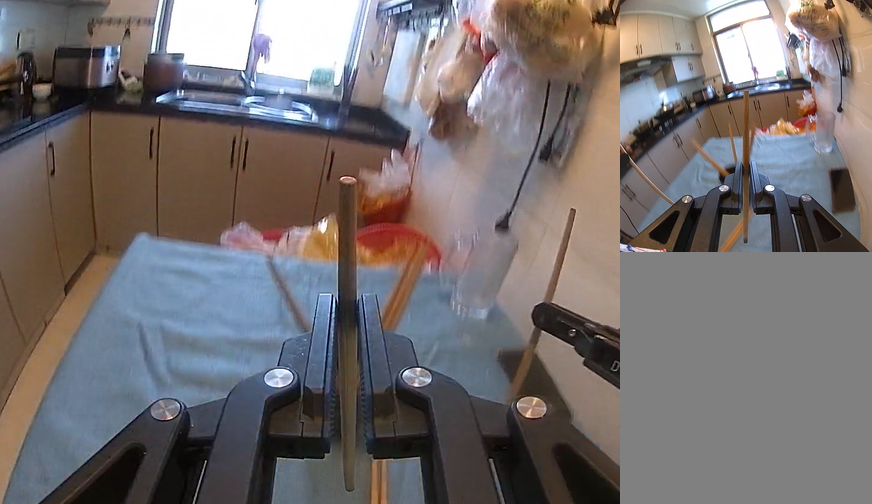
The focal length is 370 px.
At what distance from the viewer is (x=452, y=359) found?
524 millimetres

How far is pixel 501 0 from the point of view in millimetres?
495

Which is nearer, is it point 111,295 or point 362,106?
point 111,295

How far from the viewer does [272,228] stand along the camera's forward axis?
171.1 centimetres

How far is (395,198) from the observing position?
1.408 m

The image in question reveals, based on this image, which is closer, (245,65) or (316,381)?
(316,381)

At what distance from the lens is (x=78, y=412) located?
0.329 m

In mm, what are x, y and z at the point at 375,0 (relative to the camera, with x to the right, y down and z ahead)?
(334, -1374, 1656)

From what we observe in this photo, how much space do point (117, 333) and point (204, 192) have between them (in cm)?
123.1

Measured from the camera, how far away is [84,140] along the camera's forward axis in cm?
138.0

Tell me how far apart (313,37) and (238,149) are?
2.937 ft

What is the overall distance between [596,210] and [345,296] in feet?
2.194

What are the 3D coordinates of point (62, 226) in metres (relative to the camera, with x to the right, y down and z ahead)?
(-1.064, -0.072, 1.317)

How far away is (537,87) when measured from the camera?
652 millimetres

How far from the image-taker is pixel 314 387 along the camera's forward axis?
0.270ft

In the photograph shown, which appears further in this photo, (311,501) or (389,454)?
(311,501)

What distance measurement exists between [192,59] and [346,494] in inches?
85.56

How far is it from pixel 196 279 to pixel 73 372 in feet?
0.875

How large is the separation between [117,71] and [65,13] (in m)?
0.708

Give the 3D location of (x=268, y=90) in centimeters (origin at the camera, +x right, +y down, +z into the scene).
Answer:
(-23.7, -85.2, 183.5)

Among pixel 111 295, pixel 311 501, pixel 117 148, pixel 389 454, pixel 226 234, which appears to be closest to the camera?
pixel 389 454

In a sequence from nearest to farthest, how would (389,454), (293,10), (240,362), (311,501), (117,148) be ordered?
(389,454), (311,501), (240,362), (117,148), (293,10)

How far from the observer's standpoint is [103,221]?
1640 mm
